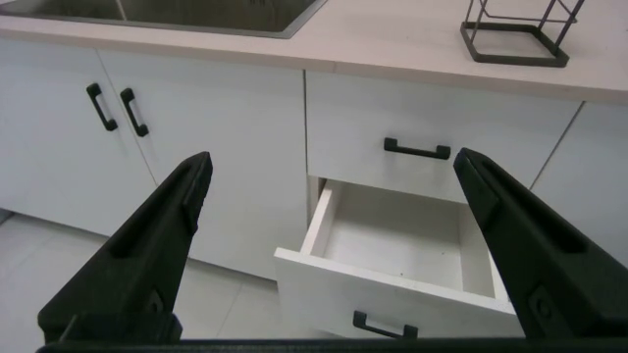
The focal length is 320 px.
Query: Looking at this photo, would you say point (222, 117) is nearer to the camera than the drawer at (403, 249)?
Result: yes
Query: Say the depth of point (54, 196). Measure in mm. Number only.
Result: 917
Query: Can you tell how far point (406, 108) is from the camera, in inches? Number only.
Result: 18.3
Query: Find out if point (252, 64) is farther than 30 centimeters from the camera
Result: yes
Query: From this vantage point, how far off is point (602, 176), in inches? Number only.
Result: 18.0
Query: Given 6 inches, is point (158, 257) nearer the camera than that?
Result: yes
